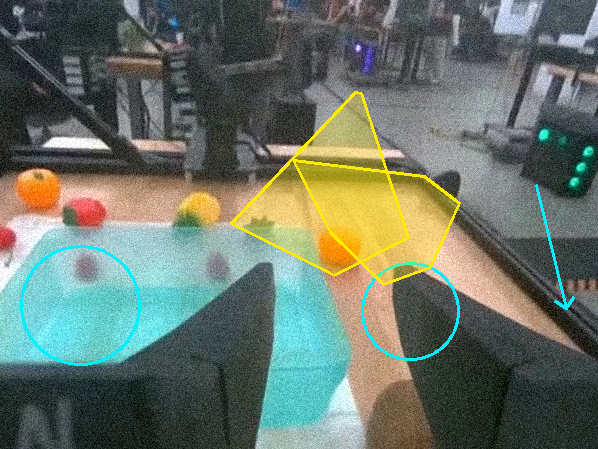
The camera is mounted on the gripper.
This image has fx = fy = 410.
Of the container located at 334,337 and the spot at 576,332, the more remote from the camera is the spot at 576,332.
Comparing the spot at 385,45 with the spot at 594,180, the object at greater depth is the spot at 385,45.
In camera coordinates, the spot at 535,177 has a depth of 3.34m.
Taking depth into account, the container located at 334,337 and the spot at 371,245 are 0.27m apart.
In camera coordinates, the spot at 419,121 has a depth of 4.63m.
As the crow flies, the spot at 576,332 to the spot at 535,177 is 3.40m.
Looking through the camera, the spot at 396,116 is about 4.69m away.
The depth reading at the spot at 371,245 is 0.55m.
